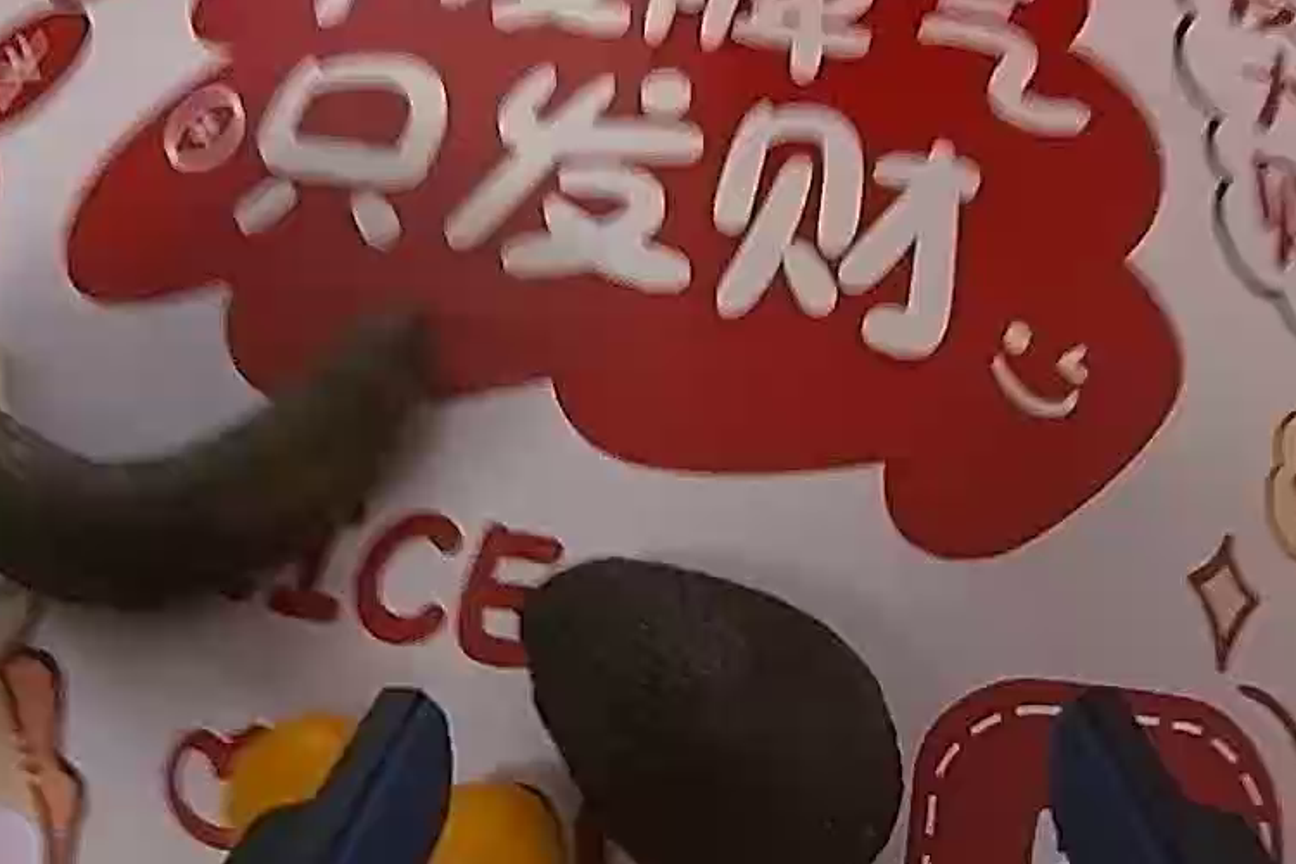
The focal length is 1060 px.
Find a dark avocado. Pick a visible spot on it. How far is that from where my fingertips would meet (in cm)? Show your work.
Where the fingertips would meet: at (756, 716), depth ≈ 12.9 cm
Dark avocado: at (721, 733), depth ≈ 17.5 cm
Ahead = object depth - fingertip depth = 17.5 - 12.9 = 4.6 cm
Right of the fingertips ≈ -0.6 cm
Down from the fingertips ≈ 1.6 cm
Distance = √(ahead² + right² + down²) = √(4.6² + (-0.6)² + 1.6²) = 4.9 cm
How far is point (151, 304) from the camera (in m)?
0.254
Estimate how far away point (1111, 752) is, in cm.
9.9
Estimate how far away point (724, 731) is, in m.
0.175
